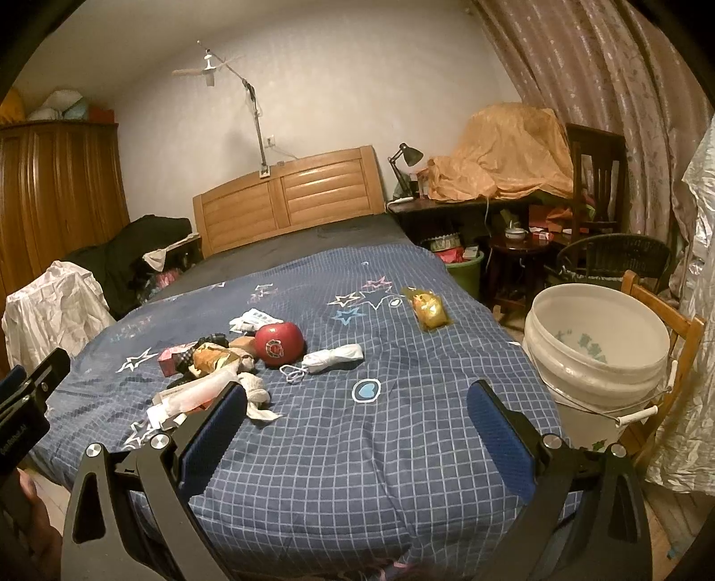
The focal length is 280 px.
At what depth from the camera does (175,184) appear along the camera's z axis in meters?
1.86

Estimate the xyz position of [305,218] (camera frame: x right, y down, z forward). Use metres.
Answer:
(-0.385, -0.635, 1.956)

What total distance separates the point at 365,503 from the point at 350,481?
2.7cm

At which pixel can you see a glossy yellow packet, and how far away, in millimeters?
[429,309], 417 millimeters

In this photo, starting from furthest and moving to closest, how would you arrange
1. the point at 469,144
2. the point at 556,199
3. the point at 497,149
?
the point at 469,144 → the point at 497,149 → the point at 556,199

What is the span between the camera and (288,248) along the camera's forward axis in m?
1.49

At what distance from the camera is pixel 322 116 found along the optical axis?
1.73 m

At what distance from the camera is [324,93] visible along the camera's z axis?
1643 millimetres

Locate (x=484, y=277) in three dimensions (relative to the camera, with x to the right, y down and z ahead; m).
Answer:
(0.684, -0.144, 1.370)

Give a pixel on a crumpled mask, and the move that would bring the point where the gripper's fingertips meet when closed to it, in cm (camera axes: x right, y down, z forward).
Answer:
(333, 358), offset (-3.5, 4.0, 25.4)

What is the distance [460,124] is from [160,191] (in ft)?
8.67

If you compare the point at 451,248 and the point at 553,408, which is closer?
the point at 553,408

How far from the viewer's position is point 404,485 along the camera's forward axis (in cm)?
19.4

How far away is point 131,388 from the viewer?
0.41 m

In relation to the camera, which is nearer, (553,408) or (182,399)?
(553,408)

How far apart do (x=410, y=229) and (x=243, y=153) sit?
148.0 cm

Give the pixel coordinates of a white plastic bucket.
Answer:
(595, 349)

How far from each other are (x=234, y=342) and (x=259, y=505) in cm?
31.1

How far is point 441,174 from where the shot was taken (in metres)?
1.56

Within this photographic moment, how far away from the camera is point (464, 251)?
4.592 feet
